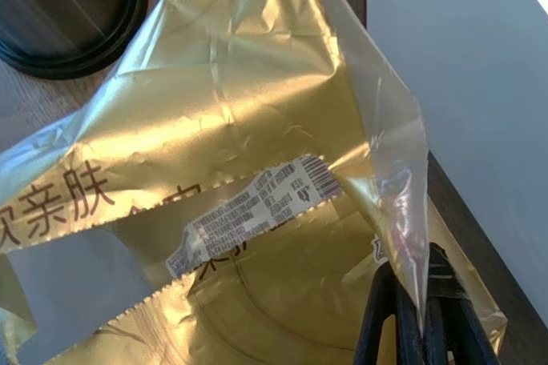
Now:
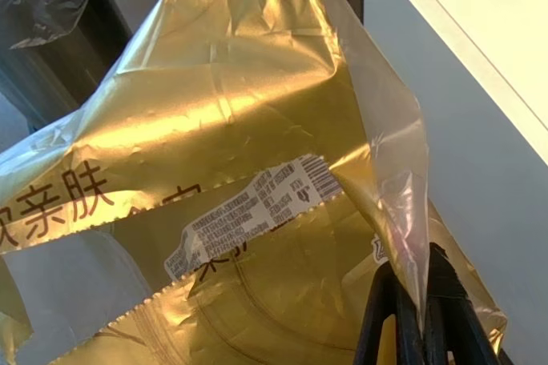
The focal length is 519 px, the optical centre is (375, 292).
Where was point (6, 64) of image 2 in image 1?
out of view
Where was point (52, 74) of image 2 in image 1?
out of view
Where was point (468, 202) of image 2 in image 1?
[495, 129]
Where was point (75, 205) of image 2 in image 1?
moved
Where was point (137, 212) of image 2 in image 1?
moved
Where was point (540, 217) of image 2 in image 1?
out of view
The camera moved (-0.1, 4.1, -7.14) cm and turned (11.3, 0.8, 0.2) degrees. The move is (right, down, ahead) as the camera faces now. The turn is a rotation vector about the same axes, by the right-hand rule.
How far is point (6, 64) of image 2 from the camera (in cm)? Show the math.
Match in image 1: out of view, so can't triangulate
Depth by eye ~ 61.7 cm
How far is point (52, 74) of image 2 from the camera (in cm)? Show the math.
Match in image 1: out of view, so can't triangulate
Depth by eye ~ 63.5 cm
